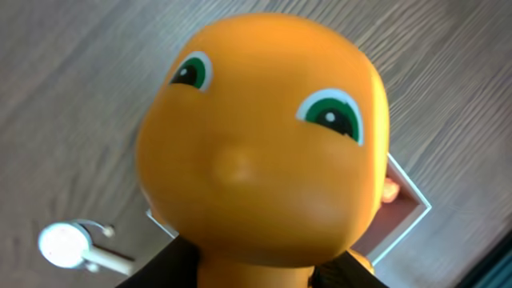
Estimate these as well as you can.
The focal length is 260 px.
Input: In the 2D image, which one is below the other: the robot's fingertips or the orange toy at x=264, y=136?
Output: The robot's fingertips
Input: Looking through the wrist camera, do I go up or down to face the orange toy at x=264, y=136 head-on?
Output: Up
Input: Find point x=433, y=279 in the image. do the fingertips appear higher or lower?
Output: Higher
